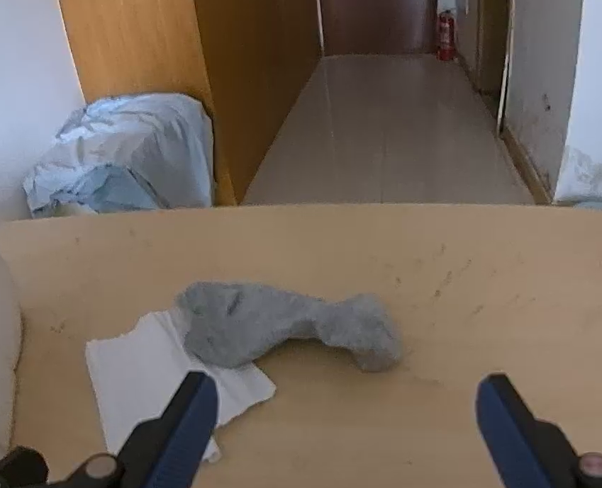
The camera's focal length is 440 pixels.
The spot at pixel (106, 42) appears at a camera distance of 142 cm.
Seen from the camera, the spot at pixel (416, 122) lies further off than the spot at pixel (438, 185) by about 53 cm.
Comparing the spot at pixel (263, 110) with the spot at pixel (175, 236), the object at greater depth is the spot at pixel (263, 110).
